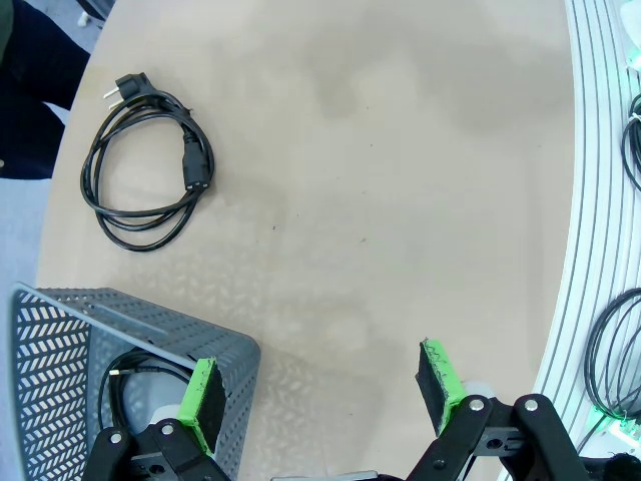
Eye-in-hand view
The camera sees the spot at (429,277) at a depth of 32.2 cm.
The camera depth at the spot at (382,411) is 32.3 cm.
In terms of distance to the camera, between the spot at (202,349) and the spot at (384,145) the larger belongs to the spot at (384,145).
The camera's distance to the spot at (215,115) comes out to 34.6 cm.
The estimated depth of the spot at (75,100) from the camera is 36.6 cm.
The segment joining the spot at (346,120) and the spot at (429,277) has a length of 16.7 cm.
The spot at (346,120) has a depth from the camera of 33.2 cm.
